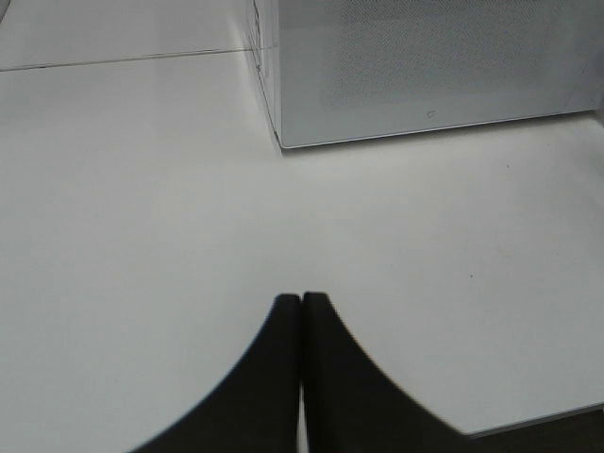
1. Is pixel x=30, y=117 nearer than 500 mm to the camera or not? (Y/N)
N
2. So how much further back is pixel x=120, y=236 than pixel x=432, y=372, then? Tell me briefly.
I'd say 95 mm.
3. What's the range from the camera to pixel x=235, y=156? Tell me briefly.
544 mm or so.
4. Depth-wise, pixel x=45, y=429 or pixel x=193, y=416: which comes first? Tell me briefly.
Going with pixel x=193, y=416.
